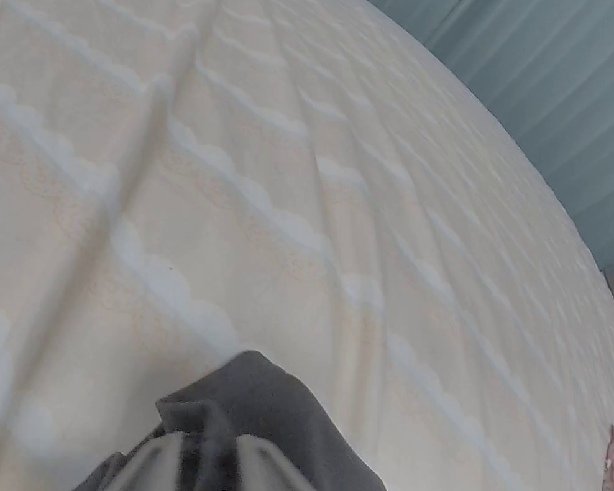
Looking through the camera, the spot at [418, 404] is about 0.180 m away.
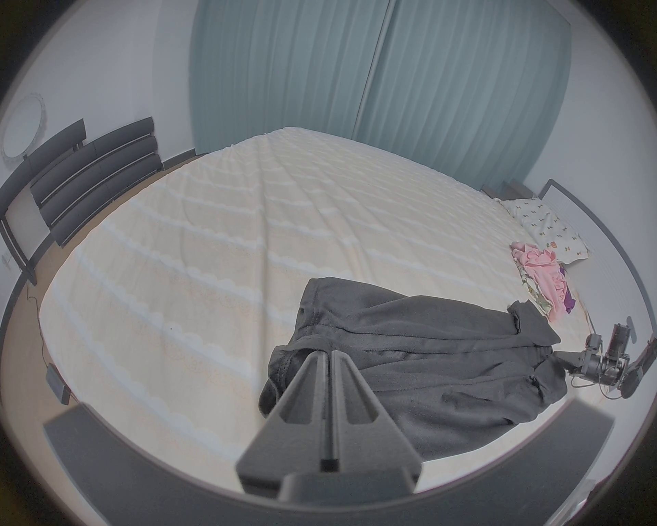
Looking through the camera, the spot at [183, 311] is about 0.167 m away.
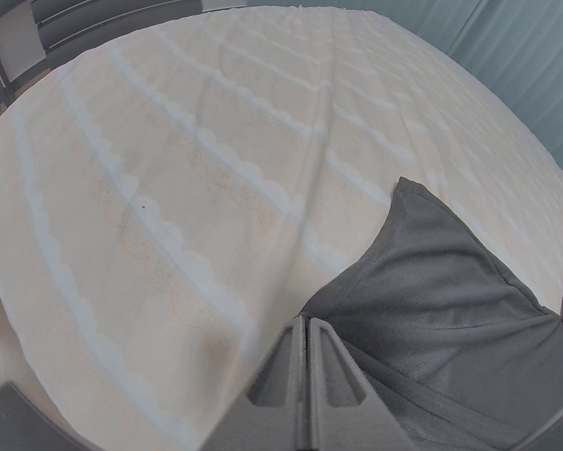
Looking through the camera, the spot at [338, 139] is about 0.201 m away.
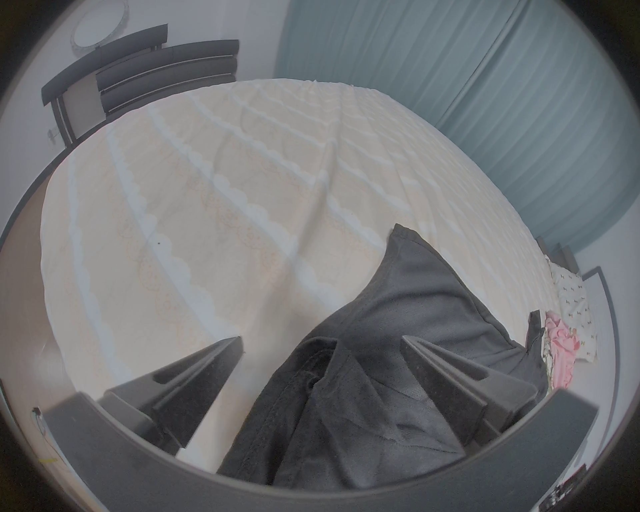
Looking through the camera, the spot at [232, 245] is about 0.124 m away.
